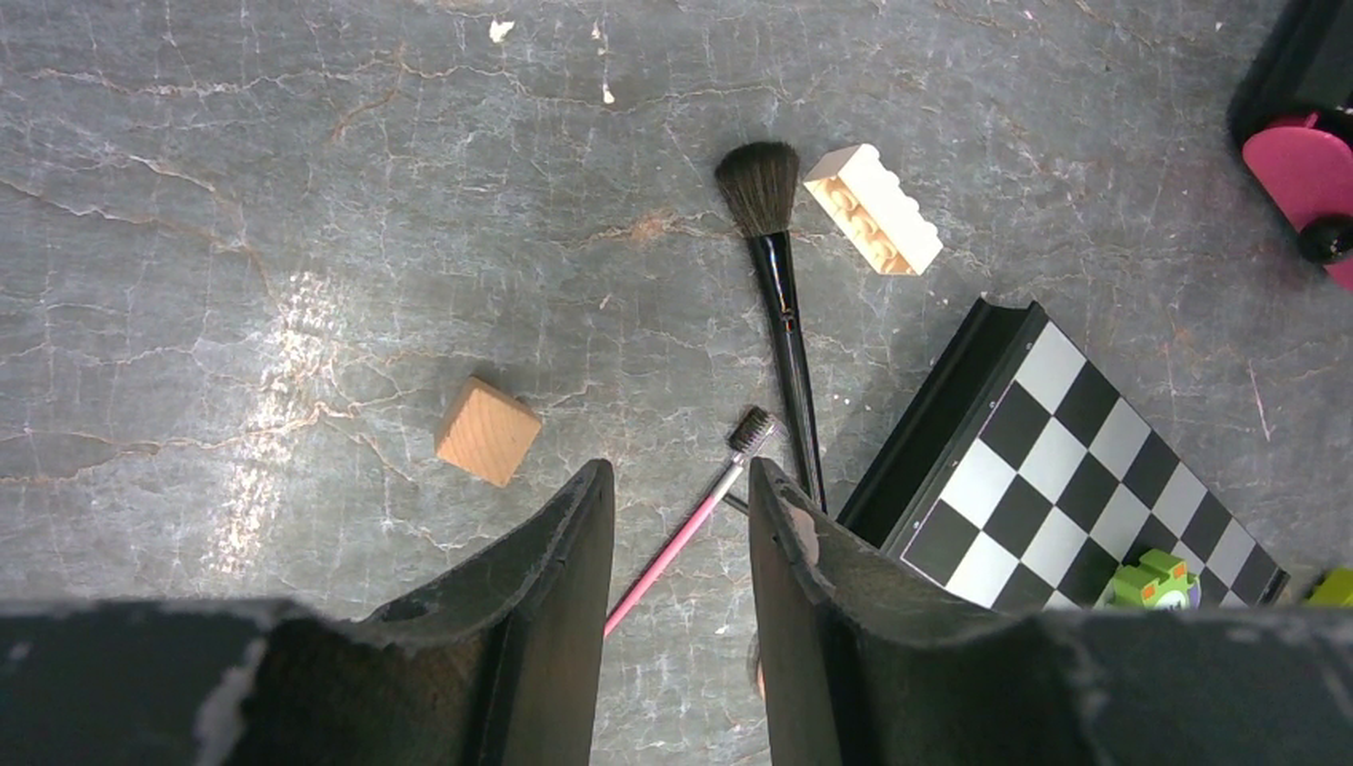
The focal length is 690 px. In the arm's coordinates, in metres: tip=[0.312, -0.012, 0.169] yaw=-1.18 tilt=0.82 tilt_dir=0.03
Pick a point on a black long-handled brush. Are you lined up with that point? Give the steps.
Black long-handled brush: pixel (758, 168)
Where the gripper would land if lowered vertically: (549, 384)
Gap right in the picture ≈ 0.088 m
Gap up in the picture ≈ 0.091 m
Picture right, in the arm's axes = (cos(yaw), sin(yaw)) = (cos(-1.18), sin(-1.18)) = (0.381, -0.925)
Picture up, in the arm's axes = (-sin(yaw), cos(yaw)) = (0.925, 0.381)
Move = gap right × picture right + gap up × picture up = 0.088 × (0.381, -0.925) + 0.091 × (0.925, 0.381) = (0.118, -0.047) m
Goal = tip + move = (0.312, -0.012) + (0.118, -0.047) = (0.430, -0.059) m
Length of the move = √(0.118² + (-0.047)²) = 0.127 m
Lined up (within 0.02 m)? 0.127 ≥ 0.02, so no
